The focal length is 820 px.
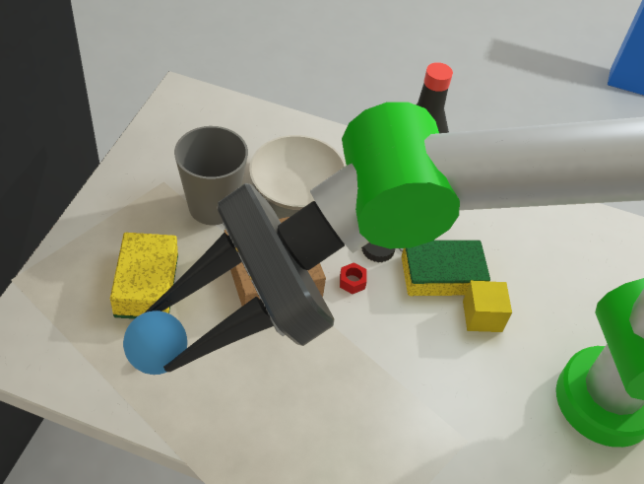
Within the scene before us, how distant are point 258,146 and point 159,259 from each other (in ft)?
0.867

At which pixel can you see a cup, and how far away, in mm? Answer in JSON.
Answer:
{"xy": [210, 161], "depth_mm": 1061}

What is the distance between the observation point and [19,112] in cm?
117.8

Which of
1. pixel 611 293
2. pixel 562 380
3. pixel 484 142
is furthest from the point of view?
pixel 562 380

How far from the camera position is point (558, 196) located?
653mm

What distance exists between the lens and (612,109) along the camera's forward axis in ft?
7.711

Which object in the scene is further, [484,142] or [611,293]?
[611,293]

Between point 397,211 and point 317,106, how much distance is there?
1.622 meters

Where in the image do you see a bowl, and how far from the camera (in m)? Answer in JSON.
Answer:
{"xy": [292, 169], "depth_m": 1.129}

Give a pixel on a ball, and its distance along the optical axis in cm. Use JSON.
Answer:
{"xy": [154, 341], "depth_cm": 70.3}

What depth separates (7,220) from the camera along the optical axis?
1.243 metres

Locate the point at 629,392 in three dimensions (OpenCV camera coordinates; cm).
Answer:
(30.6, 15.0, 82.7)

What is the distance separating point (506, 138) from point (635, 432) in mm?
416

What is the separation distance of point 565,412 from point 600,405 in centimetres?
3.9

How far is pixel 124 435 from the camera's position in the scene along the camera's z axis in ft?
2.865

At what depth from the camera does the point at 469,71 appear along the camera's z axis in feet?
7.880

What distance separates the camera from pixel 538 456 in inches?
35.53

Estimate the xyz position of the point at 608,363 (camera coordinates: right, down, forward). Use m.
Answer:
(0.300, 0.127, 0.870)

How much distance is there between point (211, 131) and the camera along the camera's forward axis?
1028mm

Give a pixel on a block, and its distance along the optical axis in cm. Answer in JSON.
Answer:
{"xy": [486, 307], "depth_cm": 96.6}
